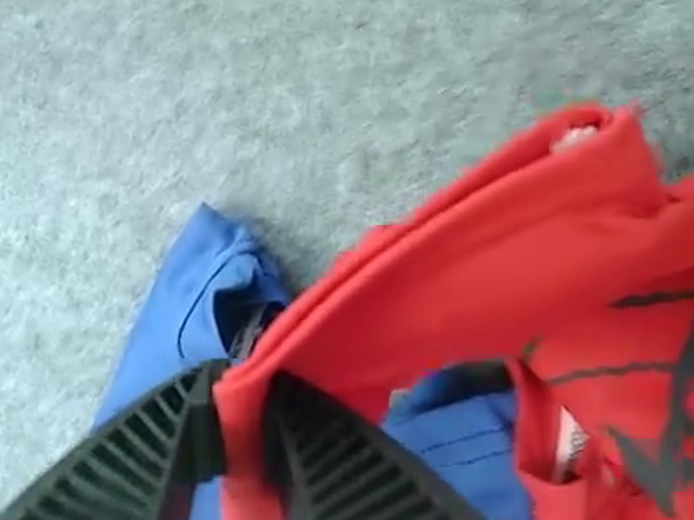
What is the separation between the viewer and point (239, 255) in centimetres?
28.3

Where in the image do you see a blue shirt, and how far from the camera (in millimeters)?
[187, 334], 253 millimeters

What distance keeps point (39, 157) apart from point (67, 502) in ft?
1.063

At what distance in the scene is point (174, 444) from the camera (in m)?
0.106

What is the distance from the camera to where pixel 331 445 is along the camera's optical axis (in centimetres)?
10.9

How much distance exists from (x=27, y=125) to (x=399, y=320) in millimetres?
320

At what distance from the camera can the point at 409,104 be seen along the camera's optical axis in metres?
0.303

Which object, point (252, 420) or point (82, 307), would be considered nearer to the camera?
point (252, 420)

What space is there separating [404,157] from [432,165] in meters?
0.012

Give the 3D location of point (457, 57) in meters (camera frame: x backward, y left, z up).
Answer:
(-0.299, -0.043, 0.079)

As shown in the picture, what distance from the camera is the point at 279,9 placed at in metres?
0.338

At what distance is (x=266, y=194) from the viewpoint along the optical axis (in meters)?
0.322

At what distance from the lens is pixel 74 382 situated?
343 mm

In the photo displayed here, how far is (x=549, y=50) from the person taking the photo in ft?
0.938

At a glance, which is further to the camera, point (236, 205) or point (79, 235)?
point (79, 235)

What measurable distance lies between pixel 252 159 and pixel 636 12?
15.8cm

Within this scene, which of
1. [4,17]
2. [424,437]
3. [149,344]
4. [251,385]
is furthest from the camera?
[4,17]

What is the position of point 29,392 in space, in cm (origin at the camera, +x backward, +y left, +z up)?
(-35.2, 15.3, -6.4)
